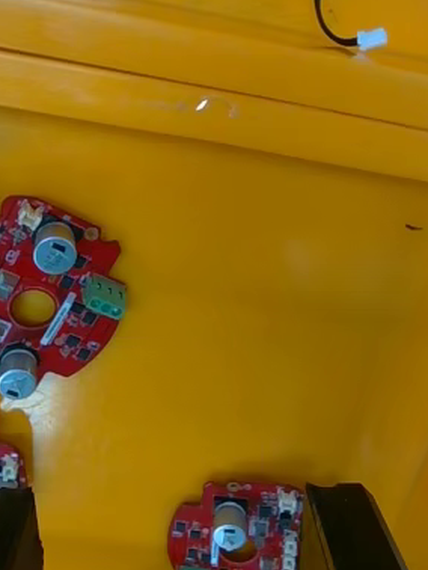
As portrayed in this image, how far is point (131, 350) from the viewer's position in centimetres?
27.3

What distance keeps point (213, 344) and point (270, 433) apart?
0.196ft

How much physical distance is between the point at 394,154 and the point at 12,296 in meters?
0.159

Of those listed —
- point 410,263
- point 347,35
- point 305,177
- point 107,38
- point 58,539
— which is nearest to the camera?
point 107,38

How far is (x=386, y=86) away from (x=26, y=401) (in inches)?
8.24

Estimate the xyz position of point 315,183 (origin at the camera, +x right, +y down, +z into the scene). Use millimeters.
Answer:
(42, -42, 246)

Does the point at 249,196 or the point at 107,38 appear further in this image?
the point at 249,196

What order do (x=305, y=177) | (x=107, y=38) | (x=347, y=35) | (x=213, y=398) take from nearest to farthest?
(x=107, y=38)
(x=347, y=35)
(x=305, y=177)
(x=213, y=398)

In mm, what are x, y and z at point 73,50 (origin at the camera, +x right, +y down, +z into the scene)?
(-39, -64, 155)

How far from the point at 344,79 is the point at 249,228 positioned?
0.310 feet

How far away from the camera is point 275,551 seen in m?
0.322

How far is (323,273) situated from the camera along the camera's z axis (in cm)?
26.5

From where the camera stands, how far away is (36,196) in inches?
9.26

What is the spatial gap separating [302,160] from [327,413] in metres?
0.129

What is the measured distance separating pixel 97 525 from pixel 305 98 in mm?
250

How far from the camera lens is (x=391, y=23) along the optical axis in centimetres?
22.2

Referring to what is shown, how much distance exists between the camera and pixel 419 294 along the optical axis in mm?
276

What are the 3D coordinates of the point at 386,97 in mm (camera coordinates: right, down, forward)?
(50, -54, 170)

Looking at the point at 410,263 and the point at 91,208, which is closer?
the point at 91,208

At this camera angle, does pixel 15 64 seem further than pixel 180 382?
No

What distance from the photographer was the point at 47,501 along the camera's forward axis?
309 mm

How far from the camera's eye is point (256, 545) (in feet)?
1.041

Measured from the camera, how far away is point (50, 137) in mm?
225
